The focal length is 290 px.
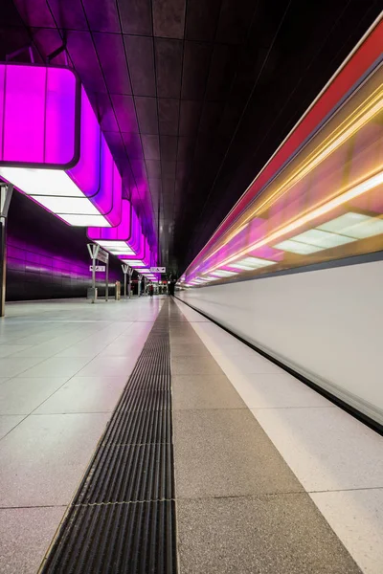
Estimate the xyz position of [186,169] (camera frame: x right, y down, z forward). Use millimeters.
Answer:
(-171, -3816, 9320)

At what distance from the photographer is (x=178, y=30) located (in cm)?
430

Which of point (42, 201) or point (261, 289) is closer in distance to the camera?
point (261, 289)

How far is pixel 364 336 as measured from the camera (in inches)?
77.4

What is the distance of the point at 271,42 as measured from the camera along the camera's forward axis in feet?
14.6

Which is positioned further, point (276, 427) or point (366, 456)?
point (276, 427)

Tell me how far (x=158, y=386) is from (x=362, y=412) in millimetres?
1722

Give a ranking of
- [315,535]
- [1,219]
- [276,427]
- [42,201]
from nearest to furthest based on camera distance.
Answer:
[315,535] → [276,427] → [42,201] → [1,219]

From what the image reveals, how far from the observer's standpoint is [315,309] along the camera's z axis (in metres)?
2.63

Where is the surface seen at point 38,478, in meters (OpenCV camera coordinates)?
(-0.74, 0.93, 1.38)

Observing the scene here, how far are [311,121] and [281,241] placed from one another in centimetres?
133

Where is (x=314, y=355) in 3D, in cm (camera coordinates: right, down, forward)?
(113, 63, 264)

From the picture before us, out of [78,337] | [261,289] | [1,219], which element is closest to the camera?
[261,289]

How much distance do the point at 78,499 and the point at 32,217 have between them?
71.3 ft

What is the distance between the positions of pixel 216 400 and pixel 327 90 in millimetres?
2737

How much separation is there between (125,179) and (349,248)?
9758mm

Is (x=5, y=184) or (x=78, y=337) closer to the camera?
(x=78, y=337)

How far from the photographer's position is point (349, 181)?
2213 mm

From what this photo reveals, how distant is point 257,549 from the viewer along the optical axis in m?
1.01

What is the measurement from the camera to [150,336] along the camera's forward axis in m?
6.03

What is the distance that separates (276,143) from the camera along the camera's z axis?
7715 millimetres

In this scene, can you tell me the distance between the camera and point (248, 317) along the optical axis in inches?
193

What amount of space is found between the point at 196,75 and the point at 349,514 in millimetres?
6265
